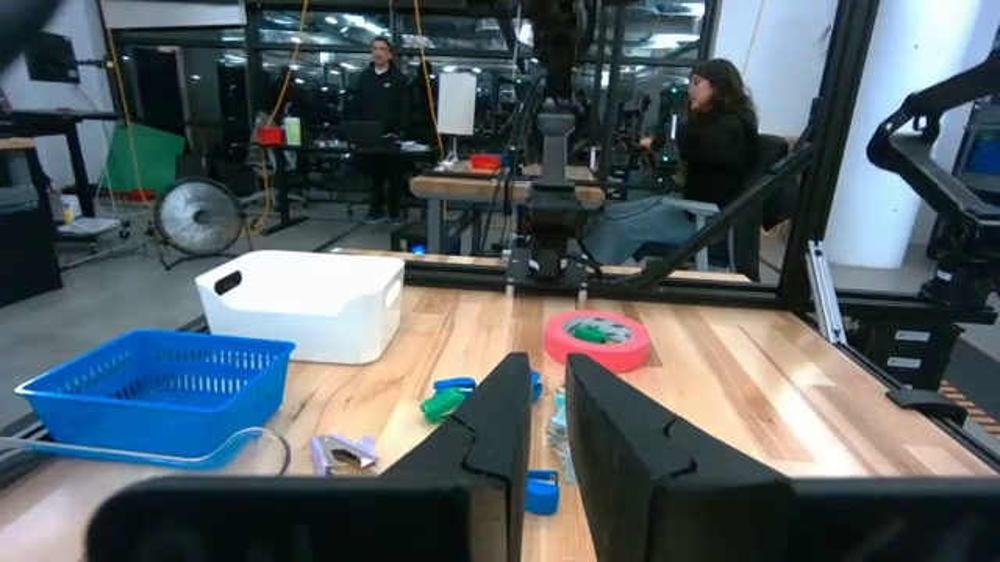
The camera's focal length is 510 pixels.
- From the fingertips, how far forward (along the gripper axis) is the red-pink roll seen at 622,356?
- approx. 37.8 cm
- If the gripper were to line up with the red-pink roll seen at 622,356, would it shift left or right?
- right
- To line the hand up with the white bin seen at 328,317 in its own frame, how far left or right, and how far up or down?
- 18.4 cm to the left, 14.5 cm down
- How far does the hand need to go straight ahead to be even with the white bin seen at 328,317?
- approx. 36.3 cm
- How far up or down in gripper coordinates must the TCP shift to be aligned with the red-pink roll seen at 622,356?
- 19.6 cm down
